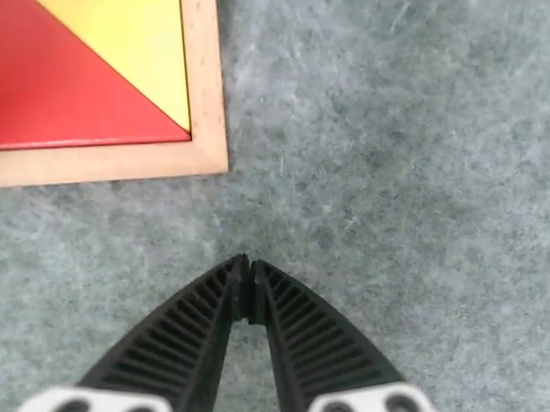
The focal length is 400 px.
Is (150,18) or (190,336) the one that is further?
(150,18)

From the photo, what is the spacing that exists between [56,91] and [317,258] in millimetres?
92

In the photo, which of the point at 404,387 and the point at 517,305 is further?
the point at 517,305

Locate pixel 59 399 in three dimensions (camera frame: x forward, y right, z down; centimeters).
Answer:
(7.2, -3.8, 3.5)

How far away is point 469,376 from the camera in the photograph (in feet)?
0.48

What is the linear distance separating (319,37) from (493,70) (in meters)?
0.06

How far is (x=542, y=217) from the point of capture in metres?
0.15

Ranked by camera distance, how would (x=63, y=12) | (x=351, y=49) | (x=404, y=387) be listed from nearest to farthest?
(x=404, y=387) < (x=63, y=12) < (x=351, y=49)

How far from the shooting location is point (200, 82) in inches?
4.66

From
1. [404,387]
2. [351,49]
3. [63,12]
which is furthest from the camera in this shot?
[351,49]

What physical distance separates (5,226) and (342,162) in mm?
105

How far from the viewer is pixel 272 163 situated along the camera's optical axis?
0.13 meters

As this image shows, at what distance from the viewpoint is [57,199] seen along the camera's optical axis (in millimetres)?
123

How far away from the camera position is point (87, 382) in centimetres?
7.9

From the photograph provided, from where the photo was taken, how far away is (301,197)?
0.436 ft

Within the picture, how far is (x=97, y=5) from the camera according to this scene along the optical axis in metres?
0.11

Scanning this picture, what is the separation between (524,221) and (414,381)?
0.07 meters

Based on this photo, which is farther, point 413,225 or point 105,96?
point 413,225

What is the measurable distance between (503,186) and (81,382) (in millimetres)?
141

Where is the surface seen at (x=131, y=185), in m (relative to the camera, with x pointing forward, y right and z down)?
(0.125, -0.044, -0.006)

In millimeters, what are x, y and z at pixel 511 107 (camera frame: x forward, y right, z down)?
(141, 83, -35)

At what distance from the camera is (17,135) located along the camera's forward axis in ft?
0.36
